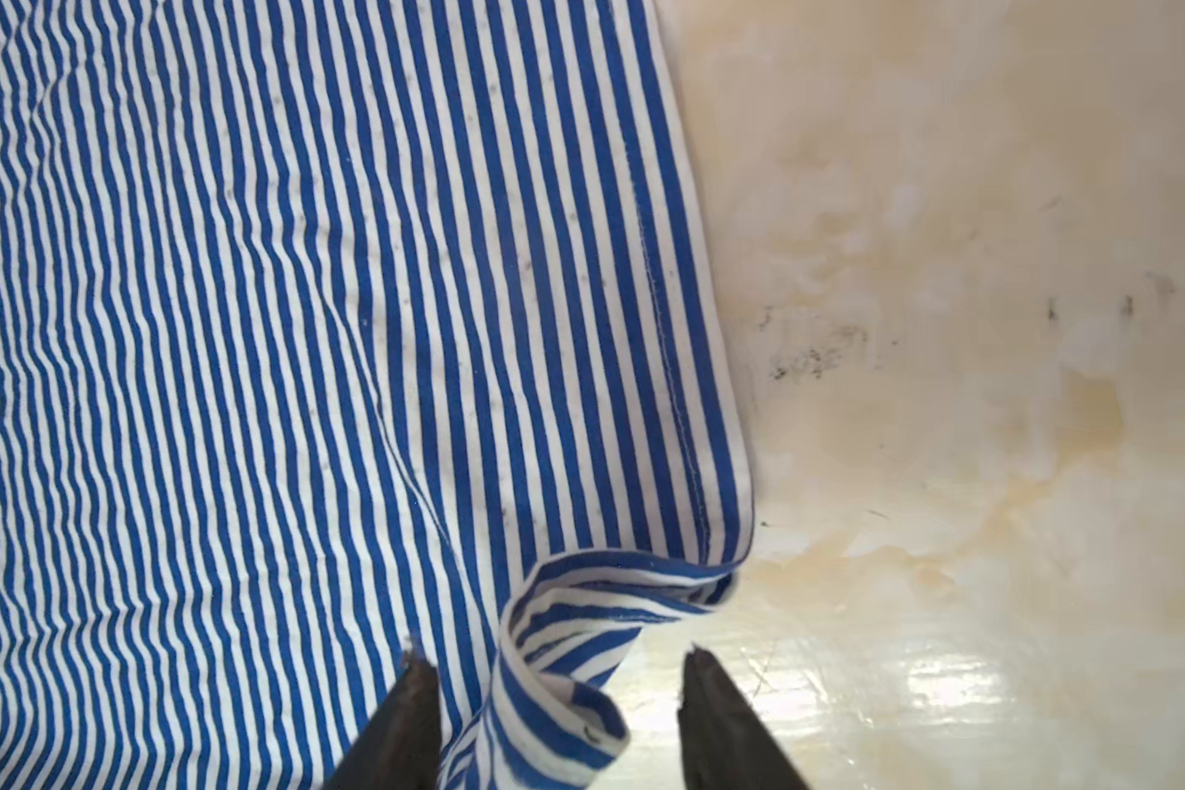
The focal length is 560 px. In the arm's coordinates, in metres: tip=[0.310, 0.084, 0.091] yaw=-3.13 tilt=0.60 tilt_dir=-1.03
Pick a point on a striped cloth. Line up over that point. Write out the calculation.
Striped cloth: at (257, 381)
Spot straight below the gripper: (638, 554)
Offset right in the image: about -0.145 m
Offset up in the image: about 0.051 m
Image right, in the arm's axes = (cos(yaw), sin(yaw)) = (cos(-3.13), sin(-3.13)) = (-1.000, -0.012)
Image up, in the arm's axes = (-sin(yaw), cos(yaw)) = (0.012, -1.000)
Move = offset right * image right + offset up * image up = -0.145 * (-1.000, -0.012) + 0.051 * (0.012, -1.000) = (0.146, -0.049) m
Target = tip + move = (0.310, 0.084) + (0.146, -0.049) = (0.456, 0.035) m
Length of the move = sqrt(0.146^2 + (-0.049)^2) = 0.154 m
Lined up already (within 0.02 m)? 0.154 >= 0.02, so no
